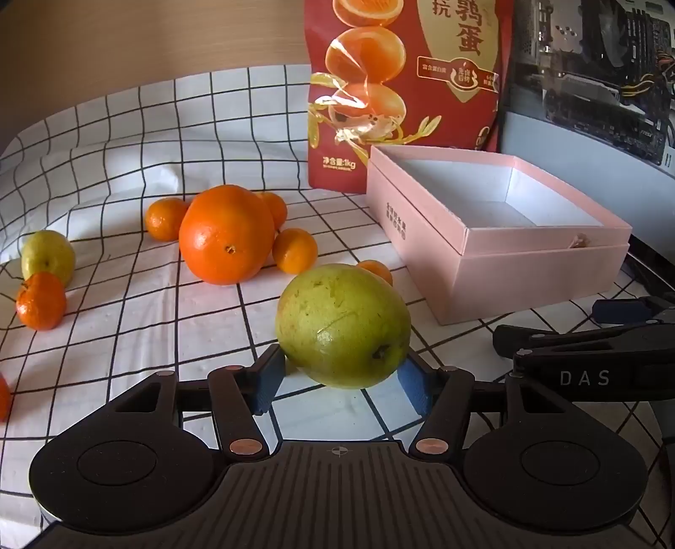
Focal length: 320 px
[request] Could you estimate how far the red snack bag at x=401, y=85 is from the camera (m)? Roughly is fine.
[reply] 0.29 m
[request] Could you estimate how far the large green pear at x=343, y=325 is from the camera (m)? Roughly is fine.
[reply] 0.11 m
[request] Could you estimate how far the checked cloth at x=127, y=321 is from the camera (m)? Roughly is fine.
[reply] 0.19 m
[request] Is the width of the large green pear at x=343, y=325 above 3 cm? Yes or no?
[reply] yes
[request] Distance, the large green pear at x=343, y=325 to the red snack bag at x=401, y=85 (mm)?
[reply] 296 mm
